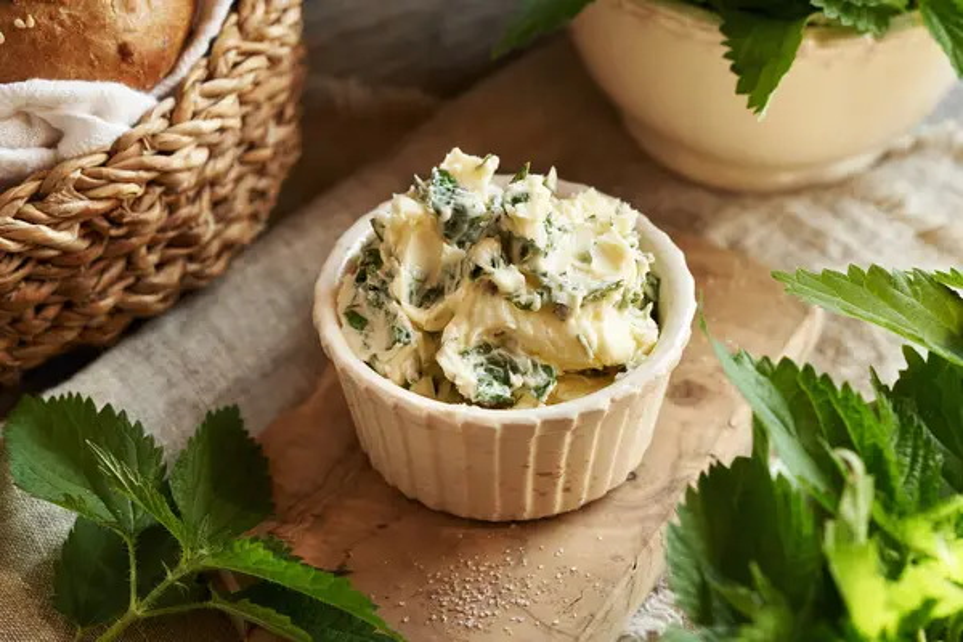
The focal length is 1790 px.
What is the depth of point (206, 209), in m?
0.484
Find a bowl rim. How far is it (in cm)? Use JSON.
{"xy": [564, 410], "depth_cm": 42.5}
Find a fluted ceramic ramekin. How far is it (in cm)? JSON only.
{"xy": [509, 438], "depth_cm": 42.9}
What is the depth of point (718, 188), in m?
0.558
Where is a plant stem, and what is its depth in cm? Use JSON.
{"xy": [132, 570], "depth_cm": 42.0}
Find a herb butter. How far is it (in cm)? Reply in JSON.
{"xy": [501, 288], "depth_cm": 42.6}
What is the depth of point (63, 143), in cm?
44.5
